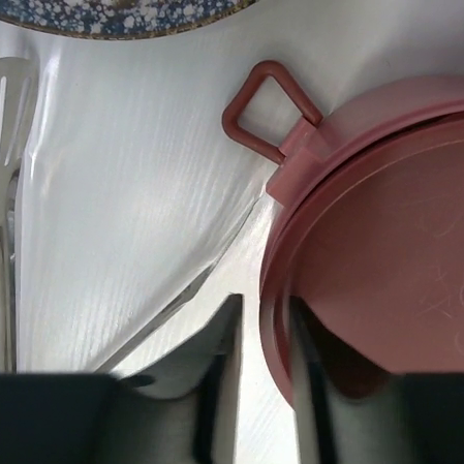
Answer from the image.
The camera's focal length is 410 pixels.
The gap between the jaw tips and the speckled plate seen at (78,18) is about 13cm.
